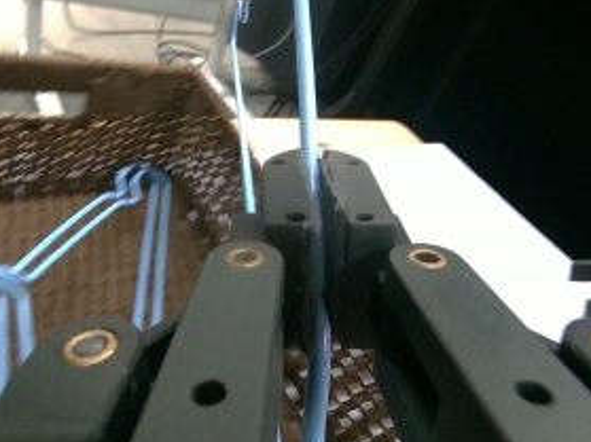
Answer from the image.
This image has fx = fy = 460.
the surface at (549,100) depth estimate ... 126.8 centimeters
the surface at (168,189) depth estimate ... 43.7 centimeters
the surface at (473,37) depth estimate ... 141.3 centimeters
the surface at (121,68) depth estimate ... 34.9 centimeters
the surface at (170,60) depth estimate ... 210.2 centimeters
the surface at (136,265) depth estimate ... 36.1 centimeters
